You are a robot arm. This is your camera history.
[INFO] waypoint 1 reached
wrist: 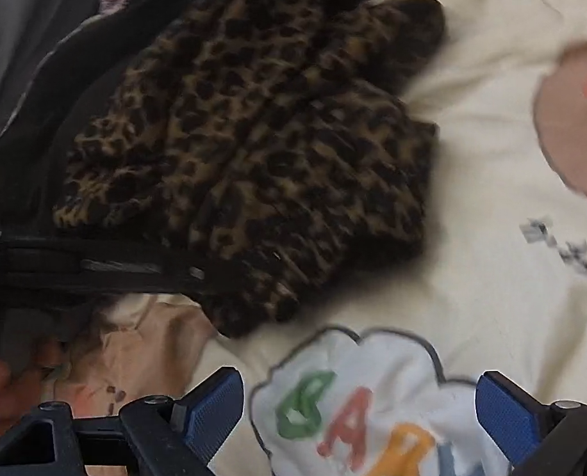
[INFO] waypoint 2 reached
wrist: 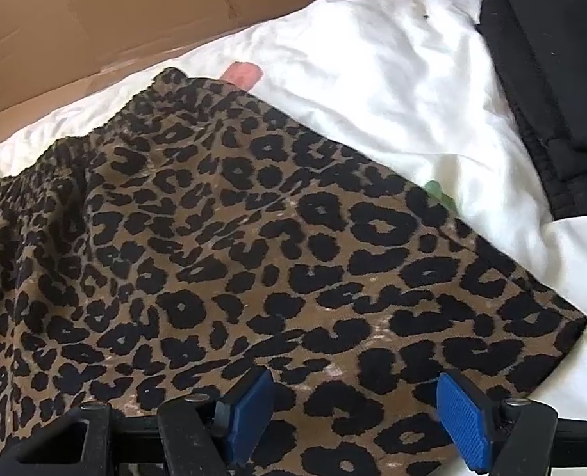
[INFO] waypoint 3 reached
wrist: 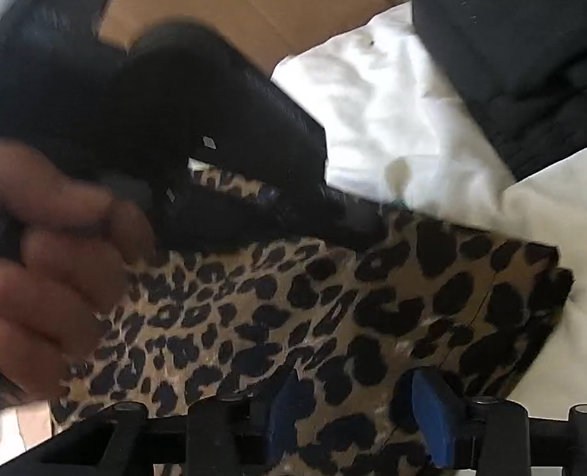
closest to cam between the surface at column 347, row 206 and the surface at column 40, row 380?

surface at column 40, row 380

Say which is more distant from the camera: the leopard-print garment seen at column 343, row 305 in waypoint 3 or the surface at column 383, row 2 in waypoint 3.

surface at column 383, row 2 in waypoint 3

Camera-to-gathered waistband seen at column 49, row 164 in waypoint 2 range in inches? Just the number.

14.9

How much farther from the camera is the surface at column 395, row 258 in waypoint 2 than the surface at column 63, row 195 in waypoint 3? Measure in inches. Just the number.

4.0

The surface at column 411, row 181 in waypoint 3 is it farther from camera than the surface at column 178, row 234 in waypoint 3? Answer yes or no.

Yes

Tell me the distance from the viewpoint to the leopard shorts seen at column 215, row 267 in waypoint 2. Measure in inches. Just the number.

10.5

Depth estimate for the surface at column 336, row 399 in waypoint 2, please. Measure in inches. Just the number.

7.9

